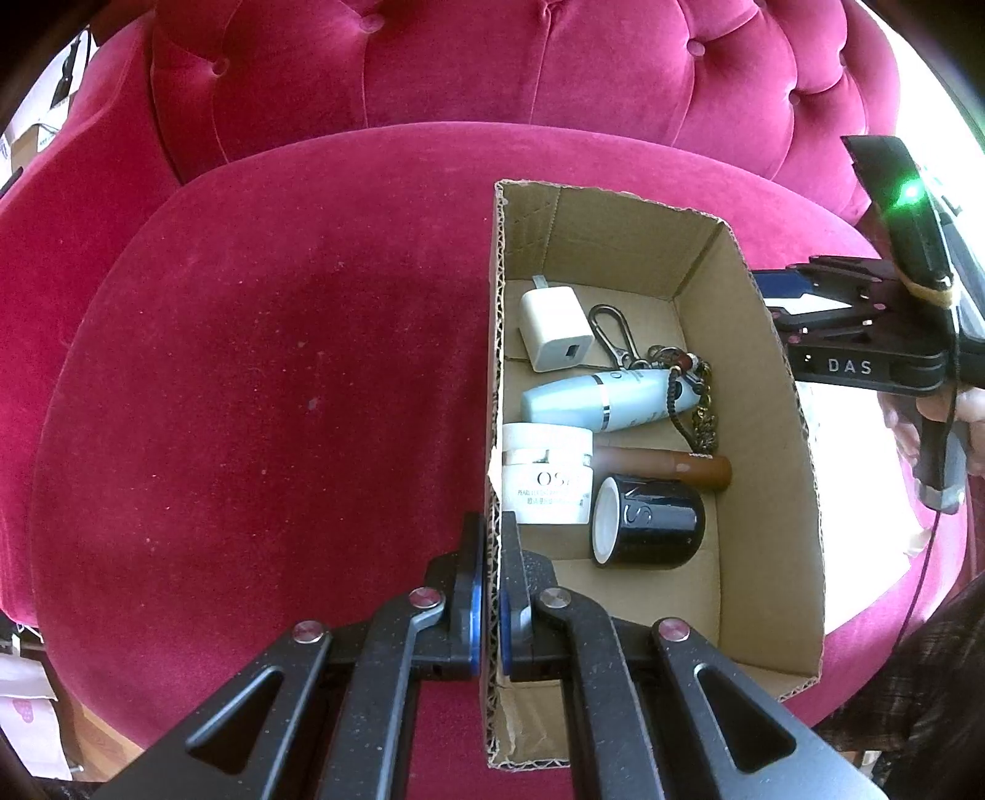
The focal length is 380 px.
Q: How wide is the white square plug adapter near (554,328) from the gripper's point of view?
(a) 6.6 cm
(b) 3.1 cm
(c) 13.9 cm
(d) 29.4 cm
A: (b) 3.1 cm
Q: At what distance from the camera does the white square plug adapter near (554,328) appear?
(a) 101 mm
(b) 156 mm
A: (b) 156 mm
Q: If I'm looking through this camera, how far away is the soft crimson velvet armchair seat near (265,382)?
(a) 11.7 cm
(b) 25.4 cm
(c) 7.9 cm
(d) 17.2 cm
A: (d) 17.2 cm
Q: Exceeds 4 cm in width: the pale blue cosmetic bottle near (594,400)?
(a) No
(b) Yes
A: (a) No
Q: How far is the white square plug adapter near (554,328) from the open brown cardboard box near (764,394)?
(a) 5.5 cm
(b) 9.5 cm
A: (b) 9.5 cm
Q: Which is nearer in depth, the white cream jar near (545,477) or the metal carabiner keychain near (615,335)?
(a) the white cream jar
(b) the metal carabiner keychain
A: (a) the white cream jar
